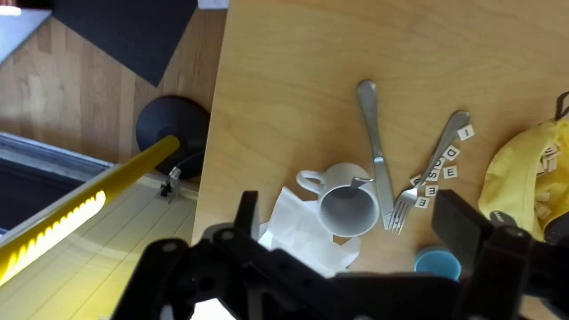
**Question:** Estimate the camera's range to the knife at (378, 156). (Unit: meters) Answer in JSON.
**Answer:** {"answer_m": 0.501}

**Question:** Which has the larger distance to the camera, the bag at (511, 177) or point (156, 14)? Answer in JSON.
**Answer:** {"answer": "point (156, 14)"}

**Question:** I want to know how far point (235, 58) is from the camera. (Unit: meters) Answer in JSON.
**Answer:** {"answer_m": 0.474}

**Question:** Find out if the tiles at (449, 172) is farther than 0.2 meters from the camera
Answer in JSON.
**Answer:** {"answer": true}

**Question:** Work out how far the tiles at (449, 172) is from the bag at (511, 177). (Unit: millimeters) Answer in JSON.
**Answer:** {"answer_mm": 78}

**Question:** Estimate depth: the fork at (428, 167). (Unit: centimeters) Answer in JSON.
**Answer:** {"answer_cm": 49.4}

